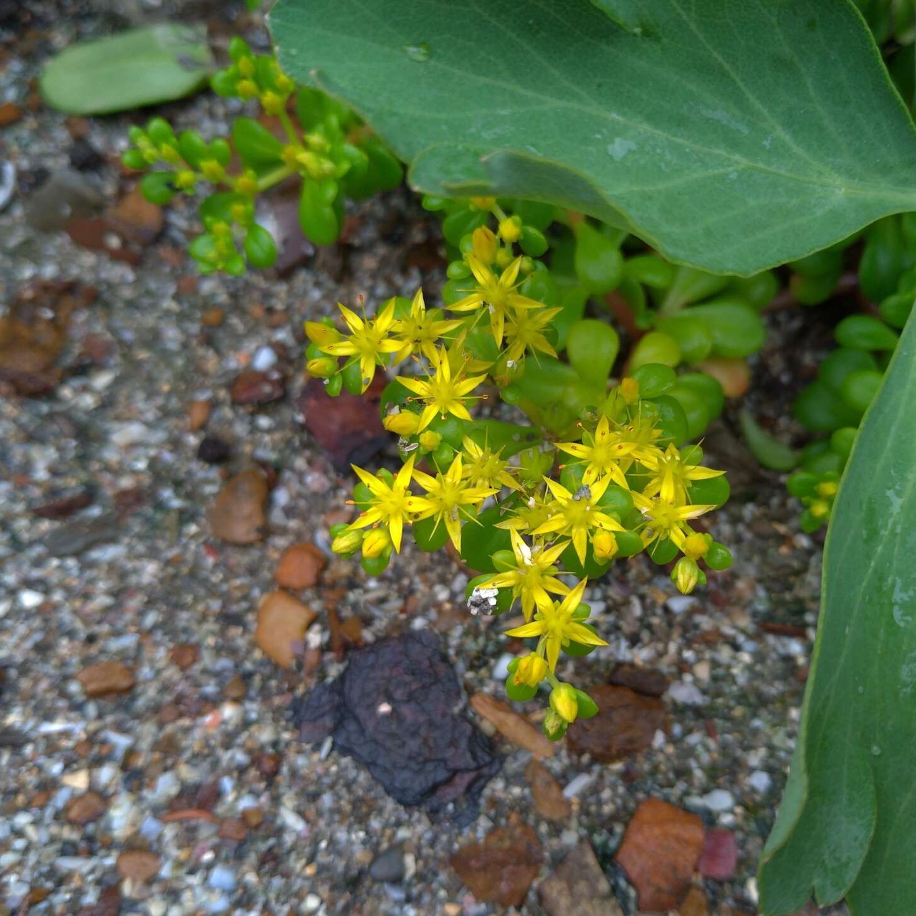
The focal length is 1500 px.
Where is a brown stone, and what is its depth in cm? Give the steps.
Location: (660, 853)
Edge pixels: (655, 911), (665, 801)
Size in pixels = √((665 − 655)² + (911 − 801)²) = 110 px
Physical size ≈ 1.8 cm
Distance = focal length × physical size / size in pixels = 1500 × 1.8 / 110 = 24.5 cm
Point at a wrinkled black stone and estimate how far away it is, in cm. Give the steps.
Location: (405, 724)
Edge pixels: (340, 675), (480, 789)
Size in pixels = √((480 − 340)² + (789 − 675)²) = 181 px
Physical size ≈ 3.0 cm
Distance = focal length × physical size / size in pixels = 1500 × 3.0 / 181 = 24.9 cm
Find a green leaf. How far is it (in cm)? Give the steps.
Location: (128, 70)
Edge pixels: (38, 90), (208, 52)
Size in pixels = √((208 − 38)² + (90 − 52)²) = 174 px
Physical size ≈ 3.4 cm
Distance = focal length × physical size / size in pixels = 1500 × 3.4 / 174 = 29.3 cm
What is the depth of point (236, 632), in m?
0.26
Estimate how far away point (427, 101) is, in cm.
21.7
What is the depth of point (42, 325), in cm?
27.8
